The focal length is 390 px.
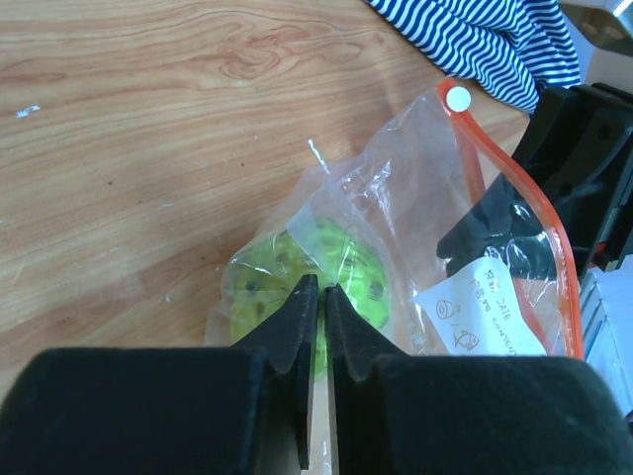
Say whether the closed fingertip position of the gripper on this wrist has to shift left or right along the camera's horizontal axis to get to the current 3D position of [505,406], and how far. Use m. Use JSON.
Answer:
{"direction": "right", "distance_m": 0.016}

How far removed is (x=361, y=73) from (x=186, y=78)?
145 millimetres

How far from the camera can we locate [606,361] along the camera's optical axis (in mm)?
565

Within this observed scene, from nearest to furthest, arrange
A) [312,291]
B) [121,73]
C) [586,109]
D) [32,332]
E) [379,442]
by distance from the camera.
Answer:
1. [379,442]
2. [312,291]
3. [32,332]
4. [121,73]
5. [586,109]

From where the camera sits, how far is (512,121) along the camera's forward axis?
1.527 feet

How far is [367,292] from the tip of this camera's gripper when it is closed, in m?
0.026

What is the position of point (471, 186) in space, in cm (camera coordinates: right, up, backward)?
(8.9, 3.3, -23.2)

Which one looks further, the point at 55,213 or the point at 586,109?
the point at 586,109

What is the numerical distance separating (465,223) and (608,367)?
1.697 feet

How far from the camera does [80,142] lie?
0.170 meters

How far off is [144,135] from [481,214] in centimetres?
18.8

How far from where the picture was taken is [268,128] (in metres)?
0.235

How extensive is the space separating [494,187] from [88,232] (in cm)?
21.2

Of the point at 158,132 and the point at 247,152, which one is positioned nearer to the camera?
the point at 158,132

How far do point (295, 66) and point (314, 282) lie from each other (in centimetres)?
17.6

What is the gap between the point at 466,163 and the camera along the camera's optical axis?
23.4 cm

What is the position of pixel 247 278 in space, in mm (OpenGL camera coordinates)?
(-29, -14, -148)

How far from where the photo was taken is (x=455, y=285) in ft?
0.740

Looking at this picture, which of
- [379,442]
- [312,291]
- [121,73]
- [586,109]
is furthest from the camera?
[586,109]

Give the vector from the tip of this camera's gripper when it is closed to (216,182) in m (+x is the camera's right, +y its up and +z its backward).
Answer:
(-0.057, 0.050, -0.059)

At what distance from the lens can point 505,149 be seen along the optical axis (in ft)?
1.453

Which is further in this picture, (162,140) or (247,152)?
(247,152)

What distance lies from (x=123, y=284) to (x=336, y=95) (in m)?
0.191

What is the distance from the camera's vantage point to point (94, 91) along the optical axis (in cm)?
17.6

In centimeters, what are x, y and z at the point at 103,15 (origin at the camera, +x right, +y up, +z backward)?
(-10.5, 10.8, -18.3)

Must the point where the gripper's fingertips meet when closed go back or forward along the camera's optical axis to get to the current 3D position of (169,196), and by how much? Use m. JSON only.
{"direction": "forward", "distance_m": 0.042}

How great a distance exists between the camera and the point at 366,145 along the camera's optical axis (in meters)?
0.289
